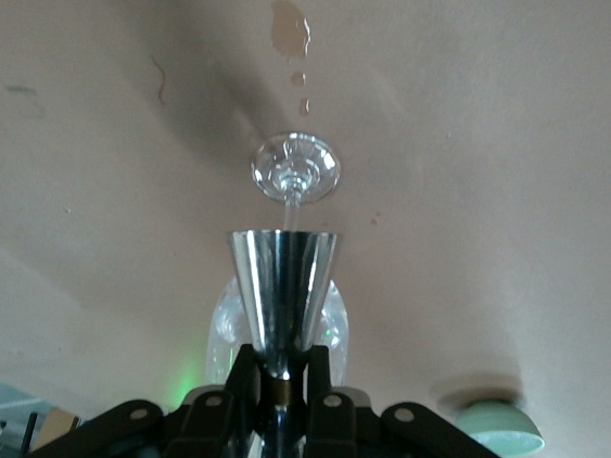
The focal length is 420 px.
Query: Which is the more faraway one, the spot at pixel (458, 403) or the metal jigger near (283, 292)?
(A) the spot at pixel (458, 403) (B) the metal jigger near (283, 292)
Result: (A)
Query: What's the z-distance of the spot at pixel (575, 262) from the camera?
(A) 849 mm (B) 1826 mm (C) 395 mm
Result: (C)
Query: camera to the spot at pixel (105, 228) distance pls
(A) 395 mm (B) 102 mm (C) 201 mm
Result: (A)
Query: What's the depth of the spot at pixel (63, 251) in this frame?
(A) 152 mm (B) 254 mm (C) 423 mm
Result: (C)
